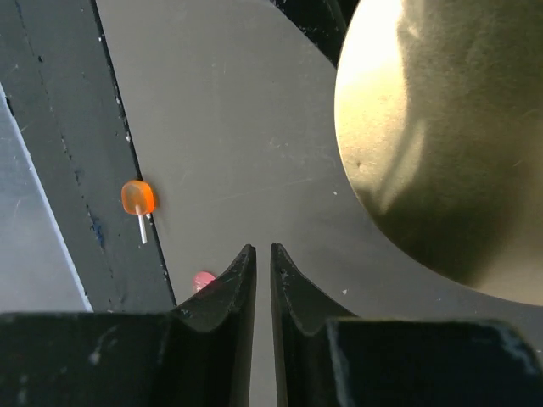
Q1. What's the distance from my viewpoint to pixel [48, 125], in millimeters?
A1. 235

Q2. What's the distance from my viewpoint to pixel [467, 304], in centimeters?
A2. 14.6

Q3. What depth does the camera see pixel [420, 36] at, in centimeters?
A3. 6.0

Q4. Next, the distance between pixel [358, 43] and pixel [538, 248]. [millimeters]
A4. 53

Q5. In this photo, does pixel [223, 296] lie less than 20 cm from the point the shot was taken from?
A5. yes

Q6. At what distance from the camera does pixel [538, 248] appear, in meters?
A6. 0.063

